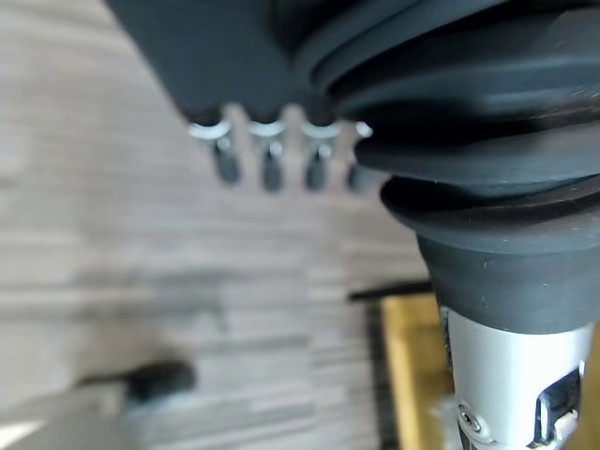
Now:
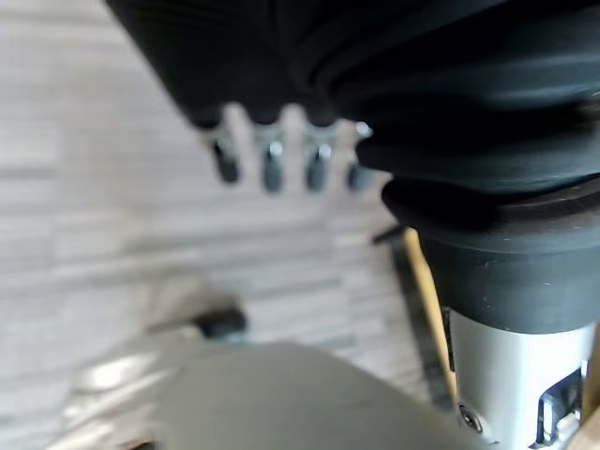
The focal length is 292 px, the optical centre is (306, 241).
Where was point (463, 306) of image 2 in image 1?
on the gripper
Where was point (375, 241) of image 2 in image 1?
[352, 298]
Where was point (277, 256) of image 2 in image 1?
[244, 305]
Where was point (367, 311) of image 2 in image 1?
[331, 378]
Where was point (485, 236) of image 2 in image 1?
on the gripper
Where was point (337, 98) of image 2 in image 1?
on the gripper
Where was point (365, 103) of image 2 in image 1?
on the gripper
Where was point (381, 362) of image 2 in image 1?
[336, 437]
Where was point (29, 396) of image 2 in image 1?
out of view
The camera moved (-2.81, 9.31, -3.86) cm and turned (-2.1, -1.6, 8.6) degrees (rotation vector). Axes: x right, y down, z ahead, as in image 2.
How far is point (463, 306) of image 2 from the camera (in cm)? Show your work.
Match in image 1: it moves with the camera, so can't triangulate
Depth ≈ 9.8 cm
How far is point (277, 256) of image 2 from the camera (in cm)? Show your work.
Match in image 1: (244, 305)
Lens distortion: small
Without the rotation = (244, 305) rotated by (2.1, 1.6, -8.6) degrees = (262, 301)
Parallax in y = 301 − 256 = 45 px
Pixels from centre = 301 − 241 = 60 px
Depth = (focal length × move down − pixels from centre × move ahead) / parallax = (292 × 9.31 − 60 × (-3.86)) / 45 = (2718.52 − (-231.6)) / 45 = 2950.12 / 45 = 65.6 cm
